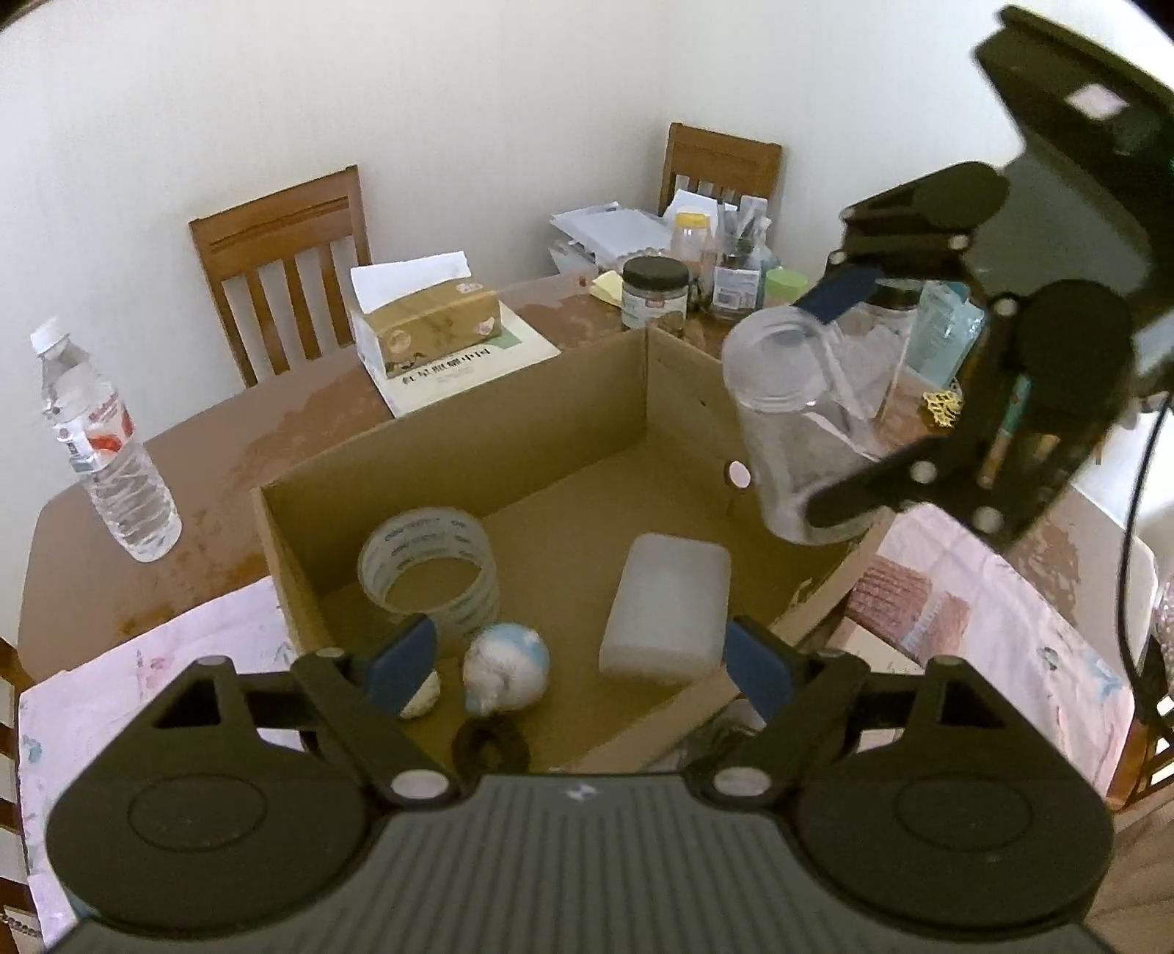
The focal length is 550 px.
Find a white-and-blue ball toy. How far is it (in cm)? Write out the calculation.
Location: (507, 668)
Edge pixels: (462, 672), (550, 663)
Size in the image = sqrt((550 - 462)^2 + (672 - 663)^2) = 88 px
Physical size ≈ 4.6 cm
Distance = focal length * physical size / size in the image = 550 * 4.6 / 88 = 28.8 cm
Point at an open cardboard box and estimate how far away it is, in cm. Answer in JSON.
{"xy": [469, 448], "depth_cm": 34.5}
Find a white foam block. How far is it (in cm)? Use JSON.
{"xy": [668, 605], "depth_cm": 29.1}
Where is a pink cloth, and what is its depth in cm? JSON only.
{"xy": [147, 682], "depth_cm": 27.1}
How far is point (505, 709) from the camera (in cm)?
26.8
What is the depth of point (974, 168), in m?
0.147
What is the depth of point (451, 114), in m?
1.018
